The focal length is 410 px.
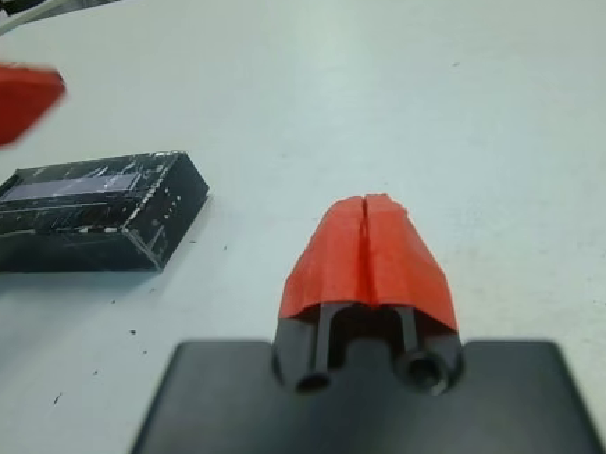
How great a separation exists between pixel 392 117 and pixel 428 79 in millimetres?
46

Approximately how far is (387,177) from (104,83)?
36.0 centimetres

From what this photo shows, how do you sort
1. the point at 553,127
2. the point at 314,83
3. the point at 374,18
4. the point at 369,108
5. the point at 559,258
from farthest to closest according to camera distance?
the point at 374,18, the point at 314,83, the point at 369,108, the point at 553,127, the point at 559,258

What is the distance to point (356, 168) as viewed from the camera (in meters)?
0.200

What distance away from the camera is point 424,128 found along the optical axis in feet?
0.688

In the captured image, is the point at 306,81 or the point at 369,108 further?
the point at 306,81

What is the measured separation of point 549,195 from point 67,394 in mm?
186

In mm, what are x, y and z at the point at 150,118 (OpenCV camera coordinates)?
(-111, -80, 331)

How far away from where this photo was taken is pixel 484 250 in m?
0.138

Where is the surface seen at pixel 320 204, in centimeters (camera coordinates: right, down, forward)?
(0.8, -1.0, 18.7)

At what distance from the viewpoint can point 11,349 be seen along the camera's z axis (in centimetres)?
17.7

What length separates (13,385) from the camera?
162 millimetres

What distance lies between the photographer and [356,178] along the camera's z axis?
0.638 ft

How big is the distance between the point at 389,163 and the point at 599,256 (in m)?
0.100

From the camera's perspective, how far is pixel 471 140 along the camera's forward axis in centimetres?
19.0

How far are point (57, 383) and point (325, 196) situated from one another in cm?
12.3

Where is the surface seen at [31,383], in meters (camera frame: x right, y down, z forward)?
(-0.096, 0.056, 0.159)

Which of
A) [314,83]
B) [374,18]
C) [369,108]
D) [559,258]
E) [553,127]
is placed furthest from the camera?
[374,18]

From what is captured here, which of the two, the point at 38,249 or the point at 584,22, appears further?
the point at 584,22

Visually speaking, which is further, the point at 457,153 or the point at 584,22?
the point at 584,22

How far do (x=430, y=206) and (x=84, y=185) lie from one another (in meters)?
0.164

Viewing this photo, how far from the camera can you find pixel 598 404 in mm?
91

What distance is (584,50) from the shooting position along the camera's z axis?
0.224m
